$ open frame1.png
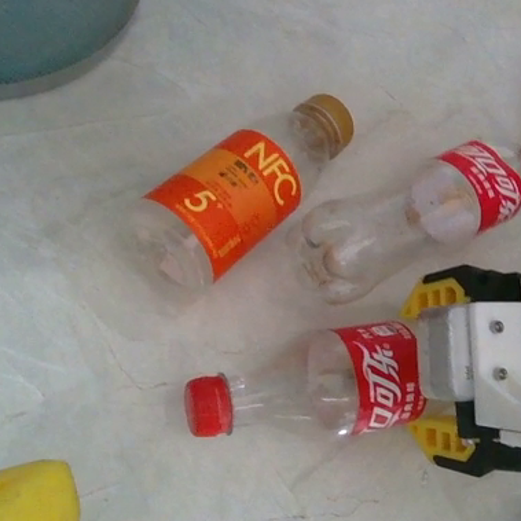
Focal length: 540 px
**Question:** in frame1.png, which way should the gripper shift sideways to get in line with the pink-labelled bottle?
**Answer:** Right

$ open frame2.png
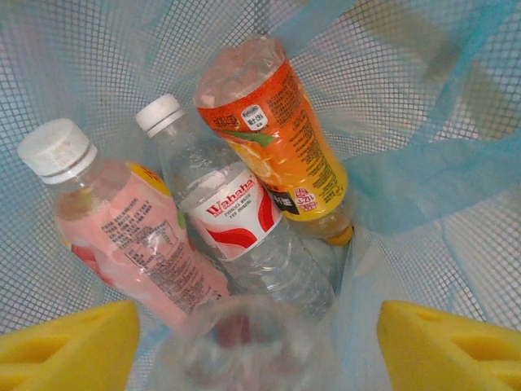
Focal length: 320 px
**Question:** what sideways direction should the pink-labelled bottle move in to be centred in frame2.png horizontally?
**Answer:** Right

